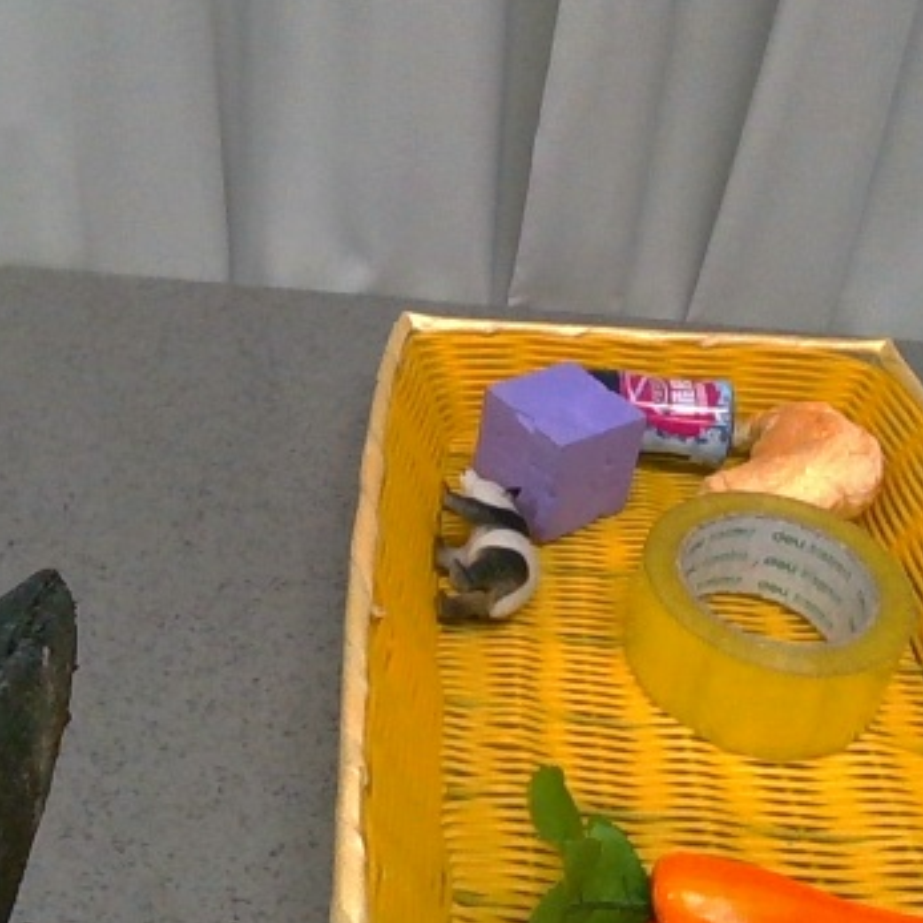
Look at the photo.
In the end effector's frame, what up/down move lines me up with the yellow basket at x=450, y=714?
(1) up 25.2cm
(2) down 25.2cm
2

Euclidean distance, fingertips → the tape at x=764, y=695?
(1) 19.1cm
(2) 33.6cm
2

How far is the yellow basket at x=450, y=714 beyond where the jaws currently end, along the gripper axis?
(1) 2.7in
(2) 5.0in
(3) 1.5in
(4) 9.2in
4

